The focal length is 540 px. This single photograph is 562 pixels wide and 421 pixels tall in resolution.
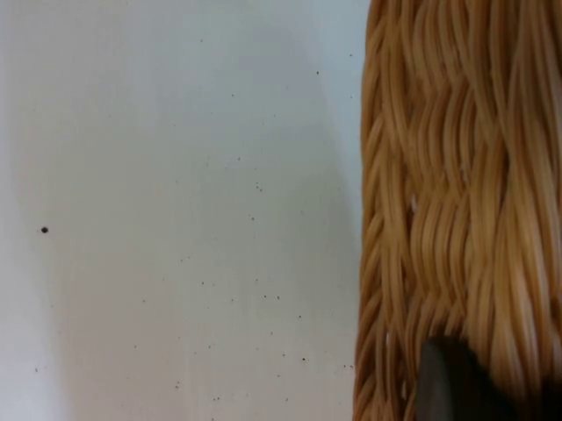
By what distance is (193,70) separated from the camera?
0.805 ft

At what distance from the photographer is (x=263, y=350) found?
24.8cm

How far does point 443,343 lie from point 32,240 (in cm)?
16.4

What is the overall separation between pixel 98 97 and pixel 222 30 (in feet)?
0.22

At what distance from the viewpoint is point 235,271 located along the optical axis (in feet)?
0.80

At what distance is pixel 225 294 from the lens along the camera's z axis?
24.2cm

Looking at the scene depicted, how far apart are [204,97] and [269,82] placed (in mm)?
35

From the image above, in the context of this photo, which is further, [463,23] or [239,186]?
[239,186]

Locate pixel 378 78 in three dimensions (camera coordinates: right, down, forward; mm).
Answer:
(21, -32, 123)

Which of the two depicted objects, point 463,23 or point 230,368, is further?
point 230,368

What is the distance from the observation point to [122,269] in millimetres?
223

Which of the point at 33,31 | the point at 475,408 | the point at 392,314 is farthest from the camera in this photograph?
the point at 33,31

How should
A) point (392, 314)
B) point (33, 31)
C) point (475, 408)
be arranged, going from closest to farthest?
point (475, 408) → point (392, 314) → point (33, 31)

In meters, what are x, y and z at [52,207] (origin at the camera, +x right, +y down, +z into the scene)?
(-0.091, -0.005, 0.213)

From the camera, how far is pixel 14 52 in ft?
0.70

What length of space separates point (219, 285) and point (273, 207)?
45 mm

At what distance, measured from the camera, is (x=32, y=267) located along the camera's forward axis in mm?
208

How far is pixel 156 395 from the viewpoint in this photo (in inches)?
8.89

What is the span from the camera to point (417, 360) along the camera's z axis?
0.11 metres

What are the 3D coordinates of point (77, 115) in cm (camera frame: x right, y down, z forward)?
(-8.4, -4.3, 22.1)

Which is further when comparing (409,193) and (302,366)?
(302,366)

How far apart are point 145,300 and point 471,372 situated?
15.7cm

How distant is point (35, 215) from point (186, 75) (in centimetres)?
8.9
